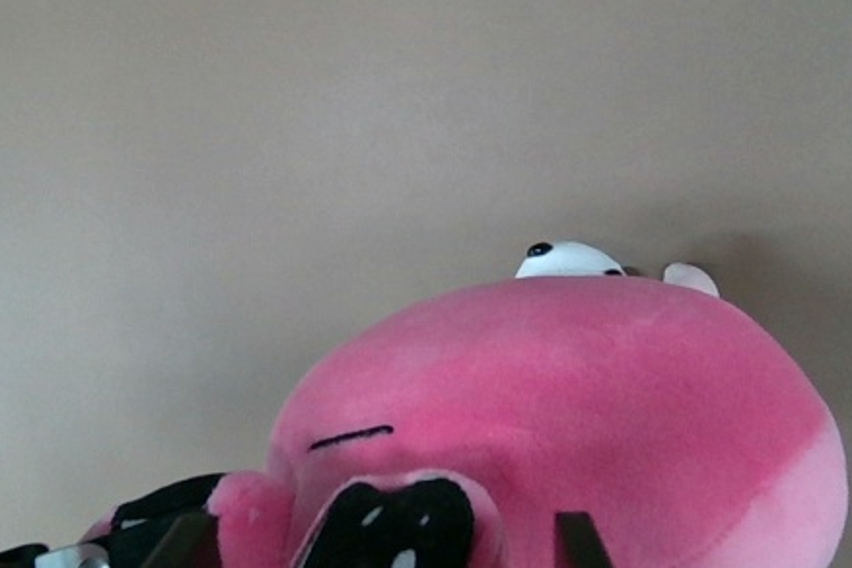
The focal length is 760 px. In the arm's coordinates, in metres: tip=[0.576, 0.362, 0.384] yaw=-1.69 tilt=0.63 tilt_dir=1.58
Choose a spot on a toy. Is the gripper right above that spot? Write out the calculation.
Toy: pixel (500, 407)
Spot straight below the gripper: (385, 539)
Error right in the picture ≈ 0.010 m
Error up in the picture ≈ 0.020 m
Picture right, in the arm's axes = (cos(yaw), sin(yaw)) = (cos(-1.69), sin(-1.69)) = (-0.119, -0.993)
Picture up, in the arm's axes = (-sin(yaw), cos(yaw)) = (0.993, -0.119)
Move = error right * picture right + error up * picture up = 0.010 * (-0.119, -0.993) + 0.020 * (0.993, -0.119) = (0.019, -0.012) m
Goal = tip + move = (0.576, 0.362) + (0.019, -0.012) = (0.595, 0.350) m
Length of the move = sqrt(0.019^2 + (-0.012)^2) = 0.022 m
Lined up (within 0.02 m)? 0.022 >= 0.02, so no
